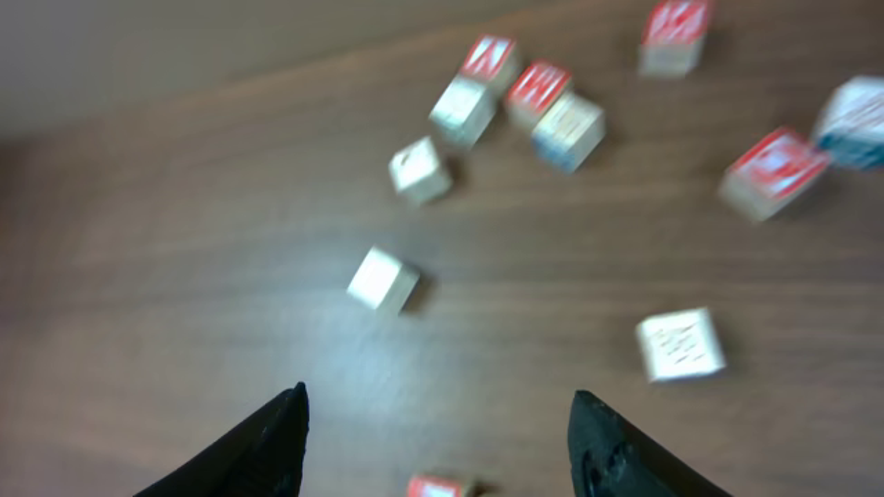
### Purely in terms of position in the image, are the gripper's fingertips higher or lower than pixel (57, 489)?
higher

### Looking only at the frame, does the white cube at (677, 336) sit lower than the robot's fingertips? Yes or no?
no

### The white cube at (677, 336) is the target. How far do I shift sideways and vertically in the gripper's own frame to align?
11.9cm right, 6.2cm down

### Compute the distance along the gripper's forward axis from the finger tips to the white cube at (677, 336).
11.3cm

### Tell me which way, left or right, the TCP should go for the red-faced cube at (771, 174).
right

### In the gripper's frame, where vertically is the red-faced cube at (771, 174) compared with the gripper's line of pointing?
1.0cm up

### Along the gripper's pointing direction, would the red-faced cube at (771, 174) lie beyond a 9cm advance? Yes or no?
yes

